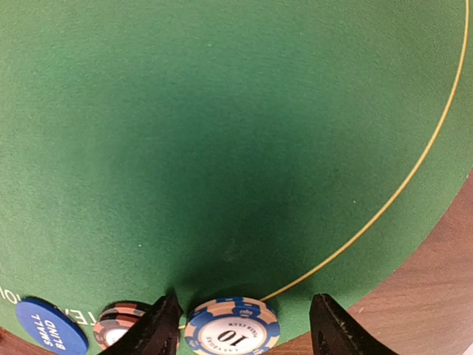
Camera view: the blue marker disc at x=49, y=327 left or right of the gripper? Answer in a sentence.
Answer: That's left.
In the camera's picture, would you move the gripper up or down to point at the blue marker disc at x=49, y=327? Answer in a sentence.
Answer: Go down.
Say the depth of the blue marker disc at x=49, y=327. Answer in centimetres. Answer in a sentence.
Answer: I'd say 9.0 centimetres.
